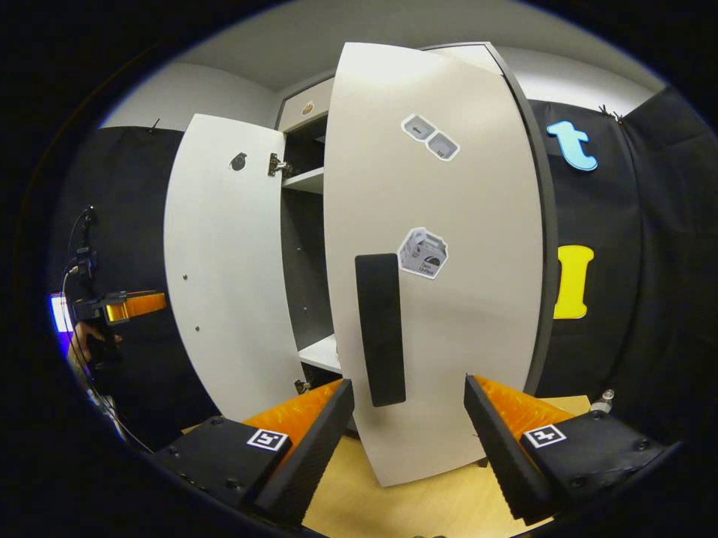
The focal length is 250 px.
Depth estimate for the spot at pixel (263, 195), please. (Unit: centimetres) 47
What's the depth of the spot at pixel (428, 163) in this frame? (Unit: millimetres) 251
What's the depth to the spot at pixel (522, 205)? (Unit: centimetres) 22
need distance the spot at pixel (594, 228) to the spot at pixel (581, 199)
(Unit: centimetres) 13
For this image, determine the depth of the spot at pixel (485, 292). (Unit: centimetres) 25
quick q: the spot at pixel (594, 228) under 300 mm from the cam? nope
